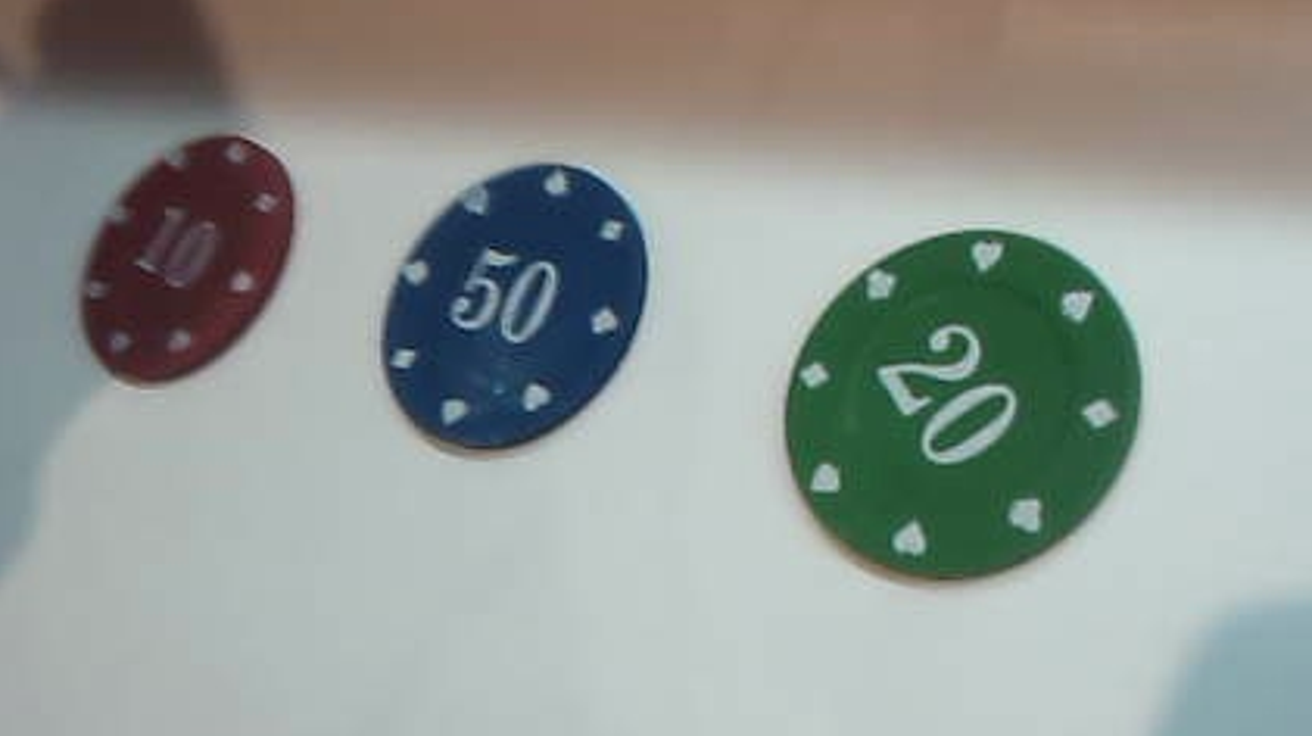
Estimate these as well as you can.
If the green chip located at (964, 388) and the blue chip located at (515, 307) were swept rightward together in the camera's view, which of the green chip located at (964, 388) or the blue chip located at (515, 307) would be at the back, liable to be bumped from behind?
the blue chip
Sliding the green chip located at (964, 388) toward the red chip located at (188, 254)? Push it left or right, as the camera sees it?
left
A curtain drawn across the picture starting from the left side would cover which first, the blue chip located at (515, 307) or the red chip located at (188, 254)?
the red chip
